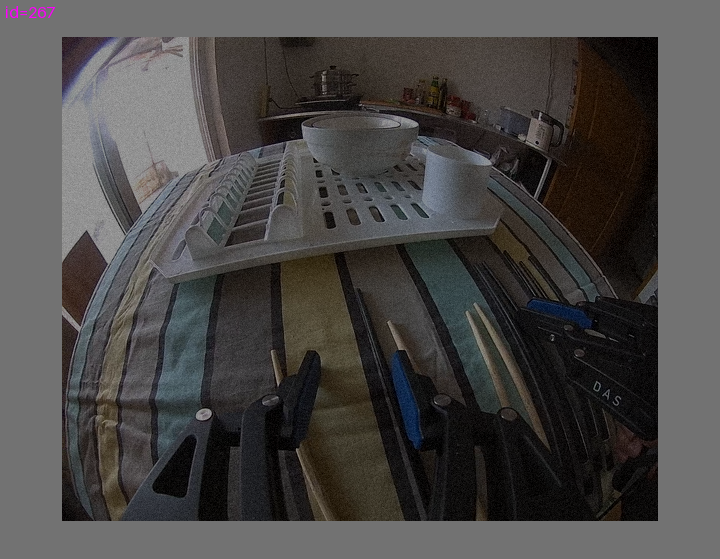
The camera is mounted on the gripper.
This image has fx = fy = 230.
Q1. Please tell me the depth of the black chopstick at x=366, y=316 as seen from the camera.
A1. approx. 0.15 m

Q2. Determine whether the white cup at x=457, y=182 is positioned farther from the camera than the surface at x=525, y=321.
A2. yes

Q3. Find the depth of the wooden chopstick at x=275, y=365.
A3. approx. 0.12 m

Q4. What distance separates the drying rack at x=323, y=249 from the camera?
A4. approx. 0.17 m

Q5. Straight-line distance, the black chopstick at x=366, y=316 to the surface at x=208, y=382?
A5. approx. 0.11 m

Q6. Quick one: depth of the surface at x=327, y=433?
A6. approx. 0.10 m

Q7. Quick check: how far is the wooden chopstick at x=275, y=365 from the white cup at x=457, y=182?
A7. approx. 0.21 m

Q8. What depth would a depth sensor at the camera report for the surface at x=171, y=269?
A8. approx. 0.16 m

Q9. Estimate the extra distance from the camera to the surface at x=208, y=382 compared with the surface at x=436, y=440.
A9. approx. 0.06 m

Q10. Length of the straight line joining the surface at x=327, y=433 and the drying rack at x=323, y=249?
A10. approx. 0.12 m

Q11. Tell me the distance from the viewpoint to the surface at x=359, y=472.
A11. approx. 0.09 m

